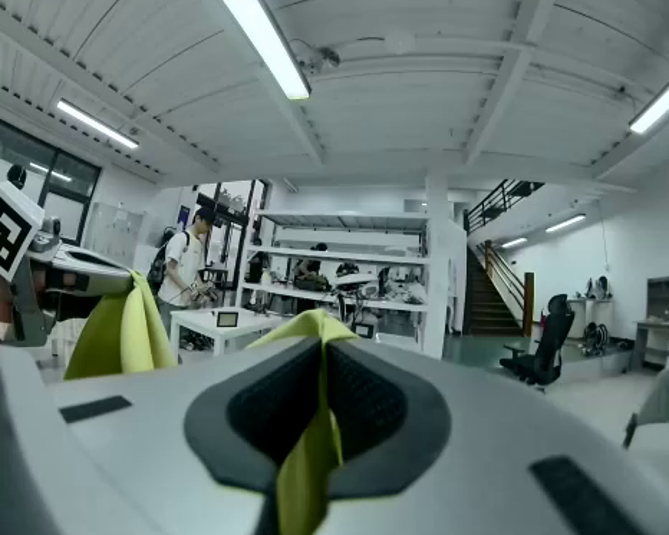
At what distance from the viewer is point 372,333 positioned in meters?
2.087

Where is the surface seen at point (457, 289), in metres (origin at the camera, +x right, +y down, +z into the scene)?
(2.430, 0.478, 4.029)

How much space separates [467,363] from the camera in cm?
233.0

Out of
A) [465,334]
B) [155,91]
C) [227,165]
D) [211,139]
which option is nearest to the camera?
[155,91]

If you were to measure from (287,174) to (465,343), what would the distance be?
3804mm

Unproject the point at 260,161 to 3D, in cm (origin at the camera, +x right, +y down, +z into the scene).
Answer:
(-112.9, -159.4, 292.5)

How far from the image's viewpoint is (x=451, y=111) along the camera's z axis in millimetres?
1618

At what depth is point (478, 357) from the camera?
248.3cm

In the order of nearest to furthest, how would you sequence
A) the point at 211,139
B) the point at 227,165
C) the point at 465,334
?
the point at 211,139 < the point at 227,165 < the point at 465,334

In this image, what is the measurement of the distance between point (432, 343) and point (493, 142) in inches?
93.09

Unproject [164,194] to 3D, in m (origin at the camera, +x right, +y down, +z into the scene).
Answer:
(-3.735, -1.495, 3.795)

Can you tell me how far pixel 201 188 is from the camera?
493.5cm

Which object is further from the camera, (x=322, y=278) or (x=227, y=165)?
(x=227, y=165)

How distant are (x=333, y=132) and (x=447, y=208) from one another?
1.578 m

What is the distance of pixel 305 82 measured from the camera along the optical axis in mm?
1159

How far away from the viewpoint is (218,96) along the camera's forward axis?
1.598 meters

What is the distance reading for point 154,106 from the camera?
159.0cm

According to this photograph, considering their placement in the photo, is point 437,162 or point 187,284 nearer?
point 187,284

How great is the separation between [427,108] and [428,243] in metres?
1.403

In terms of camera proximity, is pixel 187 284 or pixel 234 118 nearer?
pixel 187 284

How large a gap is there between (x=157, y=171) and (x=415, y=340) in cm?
529.8

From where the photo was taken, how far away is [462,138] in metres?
1.985

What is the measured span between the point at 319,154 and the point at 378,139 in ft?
2.457
